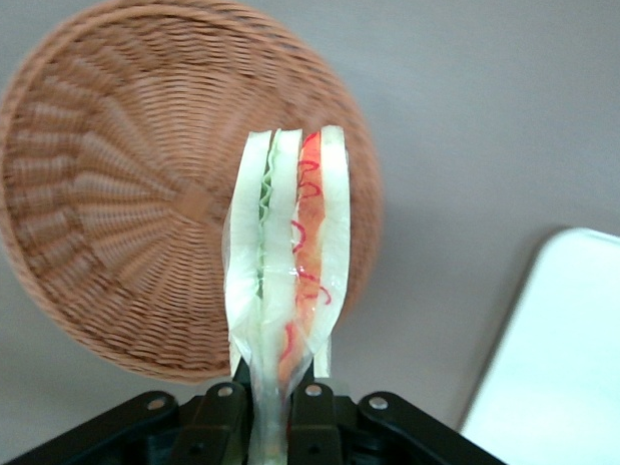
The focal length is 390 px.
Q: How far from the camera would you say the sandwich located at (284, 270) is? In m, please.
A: 0.148 metres
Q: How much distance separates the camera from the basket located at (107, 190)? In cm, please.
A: 32.7 centimetres
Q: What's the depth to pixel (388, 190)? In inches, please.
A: 13.1 inches
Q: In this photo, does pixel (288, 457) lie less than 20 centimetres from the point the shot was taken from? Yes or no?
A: yes
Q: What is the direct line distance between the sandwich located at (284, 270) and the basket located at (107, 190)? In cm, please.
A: 24.6 centimetres
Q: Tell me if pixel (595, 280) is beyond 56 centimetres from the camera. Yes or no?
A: no
